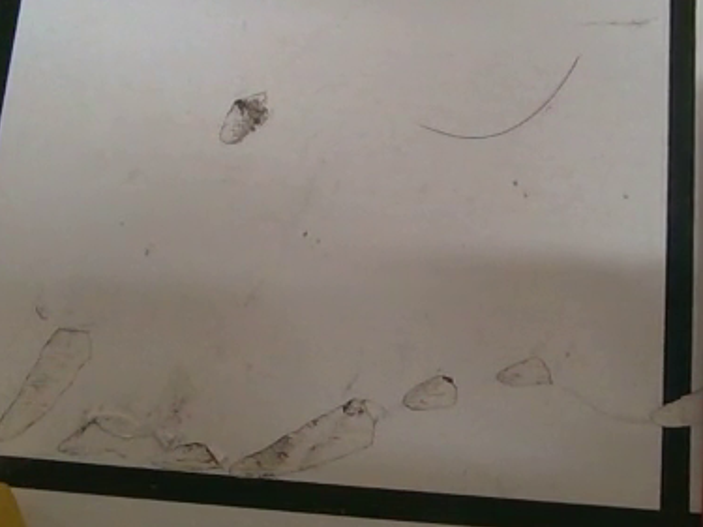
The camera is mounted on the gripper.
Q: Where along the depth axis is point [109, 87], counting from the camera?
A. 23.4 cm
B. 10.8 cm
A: B
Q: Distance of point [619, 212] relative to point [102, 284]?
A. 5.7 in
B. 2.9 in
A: B
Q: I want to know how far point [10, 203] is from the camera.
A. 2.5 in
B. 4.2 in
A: B
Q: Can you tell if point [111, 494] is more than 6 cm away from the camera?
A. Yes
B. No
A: A
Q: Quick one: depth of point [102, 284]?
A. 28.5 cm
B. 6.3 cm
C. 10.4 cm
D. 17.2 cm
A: C
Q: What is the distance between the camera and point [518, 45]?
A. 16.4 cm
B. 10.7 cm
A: B
